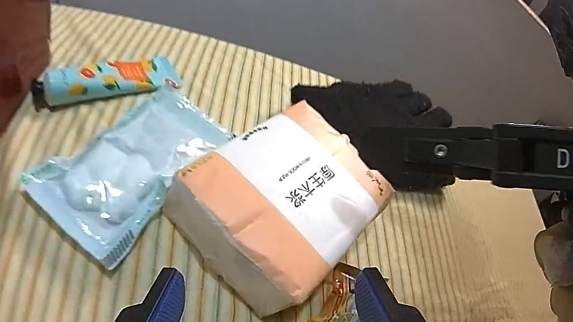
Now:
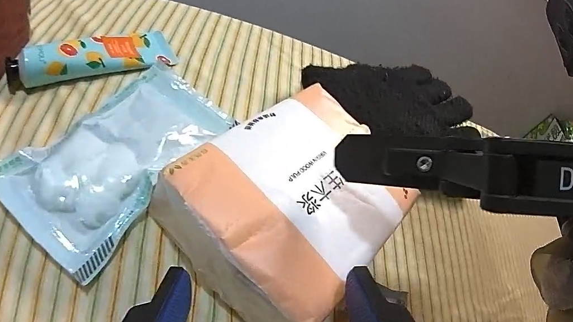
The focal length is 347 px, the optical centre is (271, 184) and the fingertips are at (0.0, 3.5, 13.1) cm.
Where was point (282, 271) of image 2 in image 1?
[275, 252]
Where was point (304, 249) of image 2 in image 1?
[293, 235]
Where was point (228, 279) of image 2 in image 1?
[231, 263]
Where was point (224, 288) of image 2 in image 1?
[228, 271]
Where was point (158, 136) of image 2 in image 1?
[168, 148]
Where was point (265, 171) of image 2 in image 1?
[260, 173]
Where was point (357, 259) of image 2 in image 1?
[338, 244]
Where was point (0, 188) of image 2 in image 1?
[34, 190]
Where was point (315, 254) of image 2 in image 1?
[302, 239]
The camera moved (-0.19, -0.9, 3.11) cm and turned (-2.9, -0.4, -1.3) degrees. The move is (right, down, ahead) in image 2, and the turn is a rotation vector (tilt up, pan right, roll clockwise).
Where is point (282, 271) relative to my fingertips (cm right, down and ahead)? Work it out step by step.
In image 1: (275, 252)
Lens distortion: small
With the camera's turn undone = (275, 252) rotated by (2.9, 0.4, 1.3) degrees = (276, 234)
Parallax in y = 234 - 271 = -37 px
Pixels from centre = 234 - 184 = 50 px
Depth = (focal length × move down - pixels from centre × move ahead) / parallax = (347 × (-0.9) - 50 × 3.11) / (-37) = (-312.3 - 155.5) / (-37) = -467.8 / (-37) = 12.6 cm
Right of the camera = (x - centre x) × depth / focal length = (282 - 271) × 12.6 / 347 = 0.4 cm
Down from the camera = (y - centre y) × depth / focal length = (271 - 184) × 12.6 / 347 = 3.2 cm
From the fingertips = (right, down, depth) - fingertips = (0.4, 3.2, 12.6) - (0.0, 3.5, 13.1) = (0.4, -0.3, -0.5) cm
If I closed now, would that point be between the fingertips? yes
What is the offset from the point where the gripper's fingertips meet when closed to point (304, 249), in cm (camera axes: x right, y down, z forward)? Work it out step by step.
In image 1: (293, 235)
Lens distortion: small
With the camera's turn undone = (293, 235) rotated by (2.9, 0.4, 1.3) degrees = (294, 218)
Parallax in y = 218 - 249 = -31 px
Pixels from centre = 218 - 184 = 34 px
Depth = (focal length × move down - pixels from centre × move ahead) / parallax = (347 × (-0.9) - 34 × 3.11) / (-31) = (-312.3 - 105.74) / (-31) = -418.04 / (-31) = 13.5 cm
Right of the camera = (x - centre x) × depth / focal length = (304 - 271) × 13.5 / 347 = 1.3 cm
Down from the camera = (y - centre y) × depth / focal length = (249 - 184) × 13.5 / 347 = 2.5 cm
From the fingertips = (right, down, depth) - fingertips = (1.3, 2.5, 13.5) - (0.0, 3.5, 13.1) = (1.3, -1.0, 0.4) cm
If I closed now, would that point be between the fingertips? maybe
